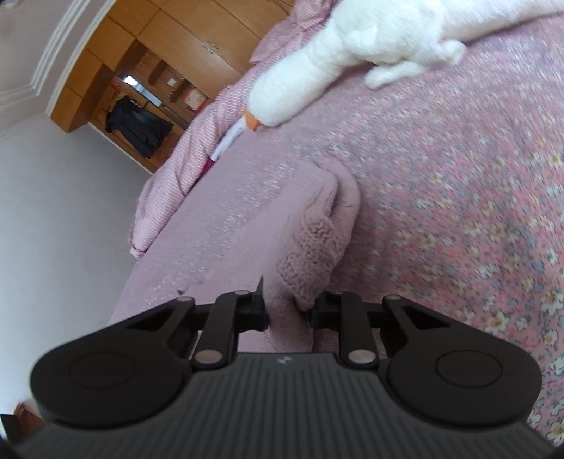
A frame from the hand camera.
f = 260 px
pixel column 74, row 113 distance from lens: 244.5 centimeters
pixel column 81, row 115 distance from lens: 266.2 centimeters
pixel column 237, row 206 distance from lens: 46.9 centimeters
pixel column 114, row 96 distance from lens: 286.6 centimeters
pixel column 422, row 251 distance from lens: 14.9 centimeters
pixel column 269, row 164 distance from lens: 47.7 centimeters
